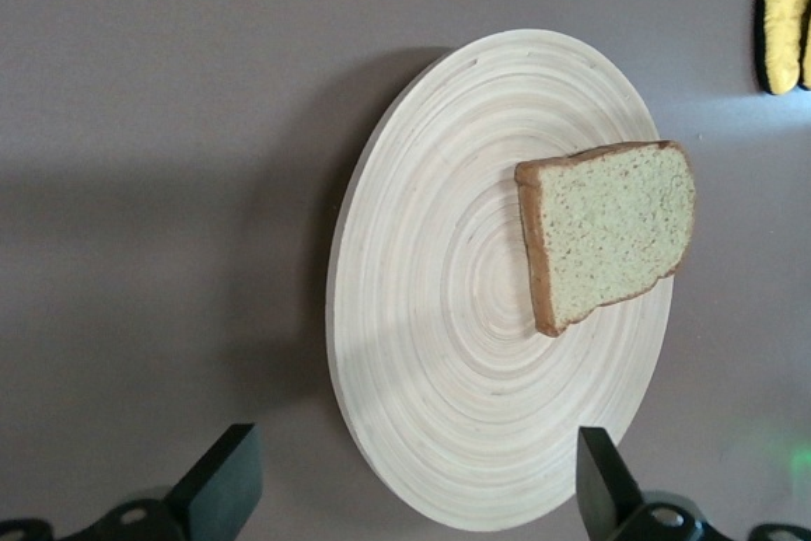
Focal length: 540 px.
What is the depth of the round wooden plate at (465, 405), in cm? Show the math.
True size: about 28.8 cm
Opposite edges: (500, 34), (500, 529)
Size in pixels = 529 - 34 = 495 px
Depth = focal length * true size / size in pixels = 540 * 28.8 / 495 = 31.4 cm
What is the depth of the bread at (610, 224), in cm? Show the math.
True size: about 11.1 cm
Opposite edges: (600, 147), (620, 300)
Size in pixels = sqrt((620 - 600)^2 + (300 - 147)^2) = 154 px
Depth = focal length * true size / size in pixels = 540 * 11.1 / 154 = 38.9 cm
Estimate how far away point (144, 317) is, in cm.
22.7
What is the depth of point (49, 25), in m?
0.198
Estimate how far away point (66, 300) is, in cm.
20.9
